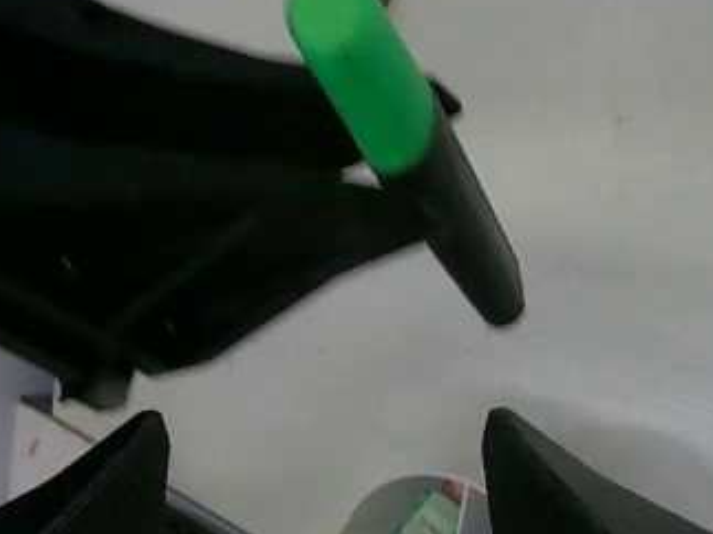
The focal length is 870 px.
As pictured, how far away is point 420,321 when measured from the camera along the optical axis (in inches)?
20.56

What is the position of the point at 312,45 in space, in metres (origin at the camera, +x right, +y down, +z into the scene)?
(-0.008, -0.037, 0.148)

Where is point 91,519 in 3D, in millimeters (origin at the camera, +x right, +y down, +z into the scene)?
(-31, 29, 99)

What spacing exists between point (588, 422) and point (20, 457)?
0.623 m

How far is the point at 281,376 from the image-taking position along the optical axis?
606 millimetres

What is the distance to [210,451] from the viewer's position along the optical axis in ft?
2.162

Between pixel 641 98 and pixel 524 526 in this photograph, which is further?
pixel 641 98

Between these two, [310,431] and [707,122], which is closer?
[707,122]

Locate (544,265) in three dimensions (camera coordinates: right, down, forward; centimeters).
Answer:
(10.0, 0.0, 46.6)

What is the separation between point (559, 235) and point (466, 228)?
28.5 centimetres

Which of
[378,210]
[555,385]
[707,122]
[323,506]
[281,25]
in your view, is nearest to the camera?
[378,210]

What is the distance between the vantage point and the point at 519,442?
12.4 cm

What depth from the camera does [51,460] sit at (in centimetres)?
81.3

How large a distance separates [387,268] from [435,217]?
14.37 inches

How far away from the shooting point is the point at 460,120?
50.8cm

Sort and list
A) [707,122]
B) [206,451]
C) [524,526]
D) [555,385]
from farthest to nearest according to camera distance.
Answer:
[206,451], [555,385], [707,122], [524,526]

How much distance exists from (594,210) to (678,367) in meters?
0.089

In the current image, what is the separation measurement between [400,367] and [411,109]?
0.388m

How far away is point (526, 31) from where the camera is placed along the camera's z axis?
18.84 inches

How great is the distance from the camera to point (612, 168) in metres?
0.440

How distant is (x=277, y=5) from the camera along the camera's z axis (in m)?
0.624

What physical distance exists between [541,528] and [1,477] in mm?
866

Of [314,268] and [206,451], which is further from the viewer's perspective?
[206,451]
